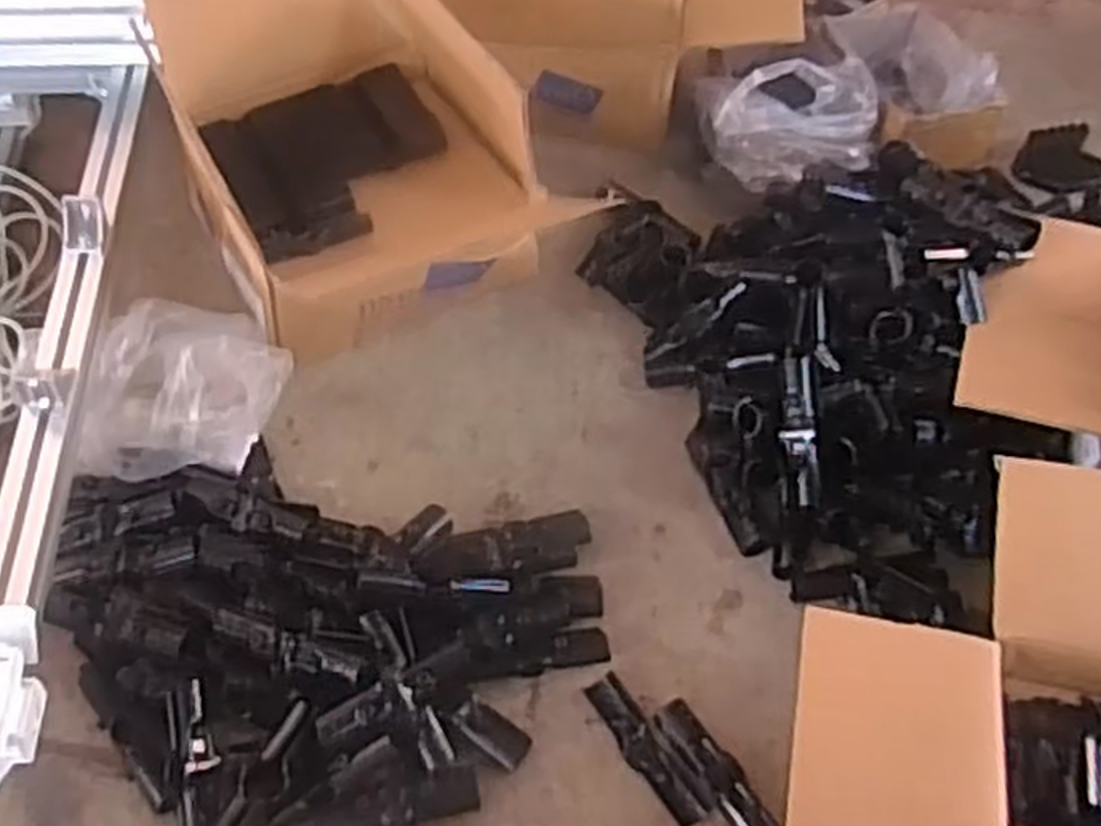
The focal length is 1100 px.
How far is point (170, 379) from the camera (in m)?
0.982
